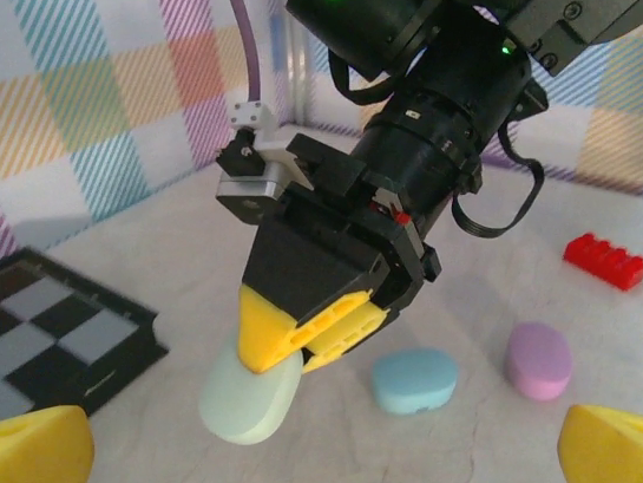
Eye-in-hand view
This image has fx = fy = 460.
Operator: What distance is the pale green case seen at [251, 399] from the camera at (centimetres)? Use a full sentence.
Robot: Seen from the camera, the pale green case seen at [251, 399] lies at a depth of 20.8 centimetres.
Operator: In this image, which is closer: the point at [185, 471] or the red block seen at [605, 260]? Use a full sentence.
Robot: When the point at [185, 471] and the red block seen at [605, 260] are compared by distance to the camera, the closer is the point at [185, 471].
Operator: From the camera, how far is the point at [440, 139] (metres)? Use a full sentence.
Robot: The point at [440, 139] has a depth from the camera of 0.217 metres.
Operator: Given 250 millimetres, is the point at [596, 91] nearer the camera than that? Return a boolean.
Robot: false
